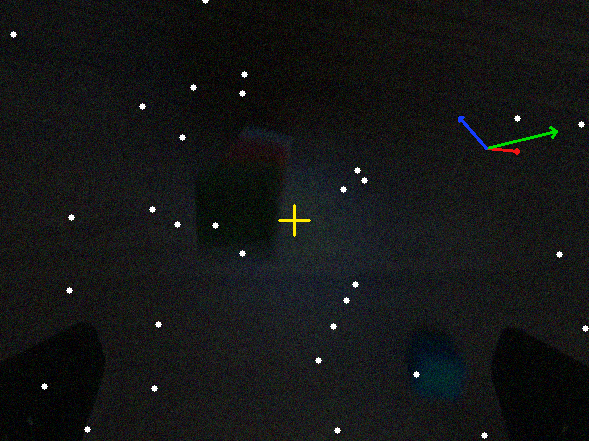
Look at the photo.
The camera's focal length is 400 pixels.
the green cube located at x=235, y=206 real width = 3 cm.
